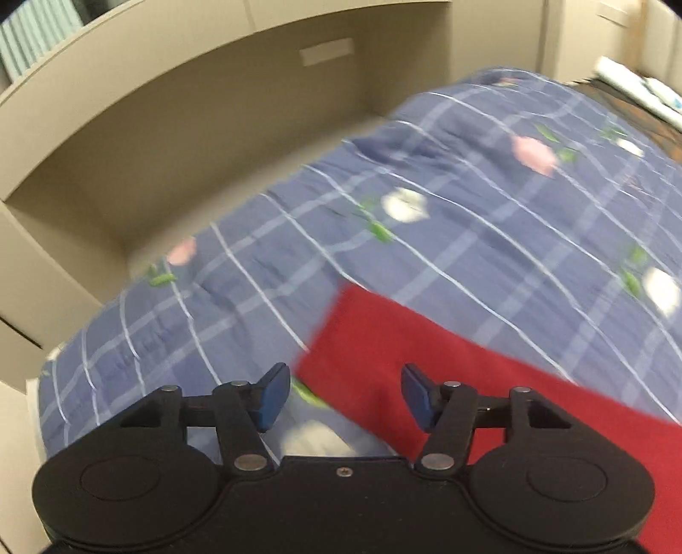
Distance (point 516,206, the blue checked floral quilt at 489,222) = 0.040 m
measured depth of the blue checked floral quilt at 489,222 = 0.263 m
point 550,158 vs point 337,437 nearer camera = point 337,437
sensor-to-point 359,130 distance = 1.309 m
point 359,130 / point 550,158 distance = 1.209 m
